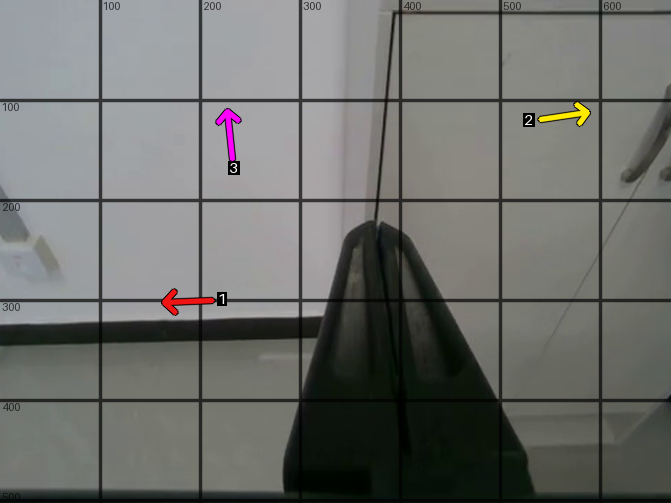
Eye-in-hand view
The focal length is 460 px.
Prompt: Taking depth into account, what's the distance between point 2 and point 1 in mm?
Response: 642 mm

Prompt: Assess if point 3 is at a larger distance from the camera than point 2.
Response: Yes

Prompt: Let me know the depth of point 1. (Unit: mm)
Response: 728 mm

